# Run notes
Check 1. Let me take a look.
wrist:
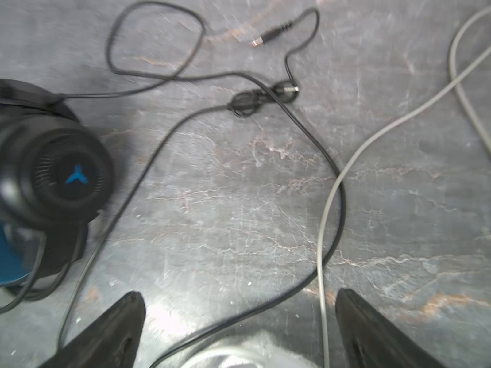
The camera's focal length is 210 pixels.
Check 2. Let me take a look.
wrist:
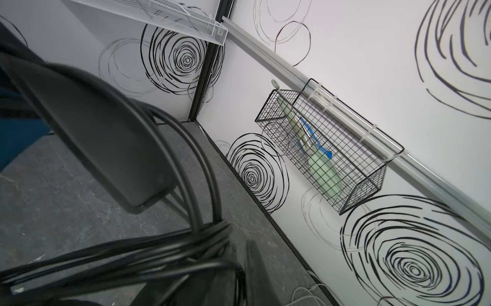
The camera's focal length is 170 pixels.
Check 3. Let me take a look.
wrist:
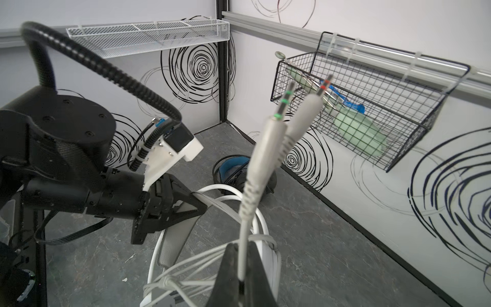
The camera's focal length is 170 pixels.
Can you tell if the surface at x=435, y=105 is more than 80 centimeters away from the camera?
No
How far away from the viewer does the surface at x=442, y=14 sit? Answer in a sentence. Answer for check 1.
The z-distance from the camera to the surface at x=442, y=14 is 19.6 centimeters.
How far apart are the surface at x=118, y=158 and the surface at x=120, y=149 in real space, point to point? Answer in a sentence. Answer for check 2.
The distance of the surface at x=118, y=158 from the surface at x=120, y=149 is about 0.5 centimeters.
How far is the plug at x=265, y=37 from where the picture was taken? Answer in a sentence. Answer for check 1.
Along the camera's viewing axis, the plug at x=265, y=37 is 22.5 centimeters out.
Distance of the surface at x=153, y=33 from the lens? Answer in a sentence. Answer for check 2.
The surface at x=153, y=33 lies at roughly 55.2 centimeters from the camera.
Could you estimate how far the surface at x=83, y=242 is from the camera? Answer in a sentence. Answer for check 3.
Seen from the camera, the surface at x=83, y=242 lies at a depth of 45.2 centimeters.
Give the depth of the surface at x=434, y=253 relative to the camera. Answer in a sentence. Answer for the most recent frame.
From the lens, the surface at x=434, y=253 is about 42.9 centimeters away.
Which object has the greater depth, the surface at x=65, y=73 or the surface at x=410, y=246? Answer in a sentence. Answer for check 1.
Given the surface at x=65, y=73 and the surface at x=410, y=246, the farther one from the lens is the surface at x=65, y=73.
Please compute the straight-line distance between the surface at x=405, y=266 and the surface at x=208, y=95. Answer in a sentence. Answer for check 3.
Between the surface at x=405, y=266 and the surface at x=208, y=95, the distance is 88.9 centimeters.
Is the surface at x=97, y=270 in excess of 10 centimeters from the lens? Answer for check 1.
Yes
